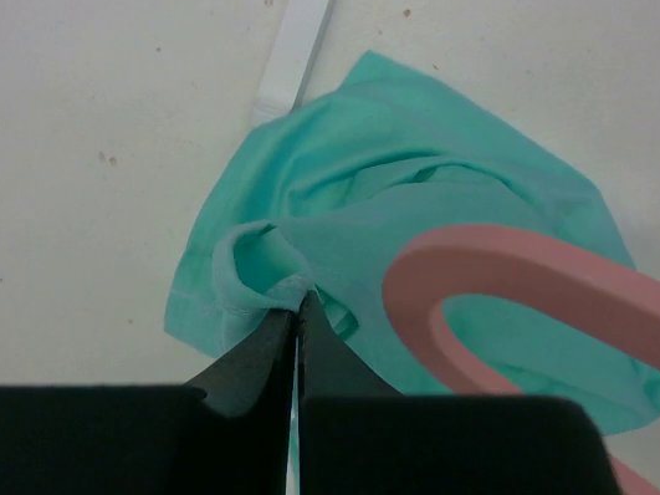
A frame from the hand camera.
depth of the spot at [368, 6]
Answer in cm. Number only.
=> 37.1
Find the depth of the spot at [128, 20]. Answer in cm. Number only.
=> 39.8
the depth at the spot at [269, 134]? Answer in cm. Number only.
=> 36.3
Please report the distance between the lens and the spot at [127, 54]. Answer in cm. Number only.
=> 39.8
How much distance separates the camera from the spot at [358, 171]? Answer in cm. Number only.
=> 36.4
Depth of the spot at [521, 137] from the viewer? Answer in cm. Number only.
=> 35.0
